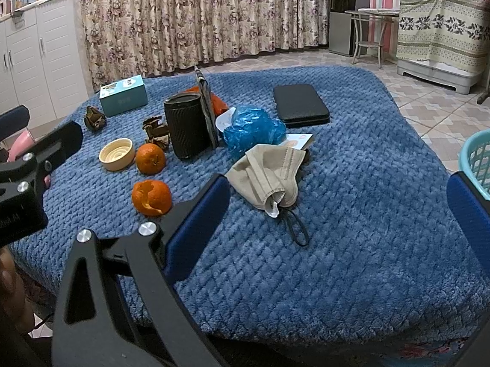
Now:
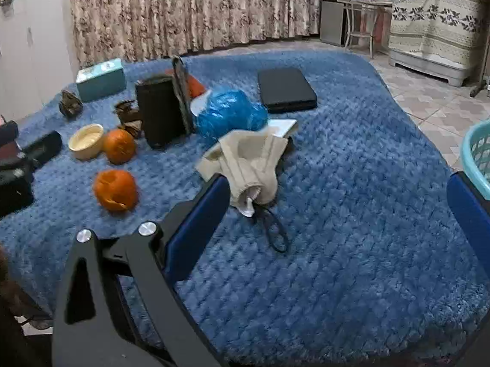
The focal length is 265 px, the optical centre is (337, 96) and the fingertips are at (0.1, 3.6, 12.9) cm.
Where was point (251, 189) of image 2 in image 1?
[276, 194]
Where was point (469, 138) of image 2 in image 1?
[467, 147]
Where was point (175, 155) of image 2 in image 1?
[203, 166]
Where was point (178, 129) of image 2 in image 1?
[205, 143]
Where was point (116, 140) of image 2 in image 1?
[147, 153]
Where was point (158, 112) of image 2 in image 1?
[186, 128]
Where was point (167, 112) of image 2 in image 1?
[195, 127]
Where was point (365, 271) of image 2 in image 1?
[373, 260]
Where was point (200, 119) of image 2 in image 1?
[227, 134]
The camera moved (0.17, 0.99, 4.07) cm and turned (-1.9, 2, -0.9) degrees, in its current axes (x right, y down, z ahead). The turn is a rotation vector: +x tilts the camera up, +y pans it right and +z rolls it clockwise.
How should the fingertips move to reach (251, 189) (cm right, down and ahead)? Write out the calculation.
Match in image 1: (276, 194)
Lens distortion: too large to triangulate
Depth ≈ 19.6 cm
Right of the camera ≈ -6.9 cm
Down from the camera ≈ 7.5 cm
Offset = (right, down, depth) - fingertips = (-6.9, 7.5, 19.6) - (0.1, 3.6, 12.9) = (-7.0, 3.9, 6.7) cm
Would the fingertips close on that exact spot? no
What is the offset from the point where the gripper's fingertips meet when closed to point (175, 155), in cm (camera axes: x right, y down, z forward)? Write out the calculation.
Match in image 1: (203, 166)
Lens distortion: too large to triangulate
Depth ≈ 25.3 cm
Right of the camera ≈ -18.3 cm
Down from the camera ≈ 6.7 cm
Offset = (right, down, depth) - fingertips = (-18.3, 6.7, 25.3) - (0.1, 3.6, 12.9) = (-18.4, 3.1, 12.4) cm
Would the fingertips close on that exact spot? no
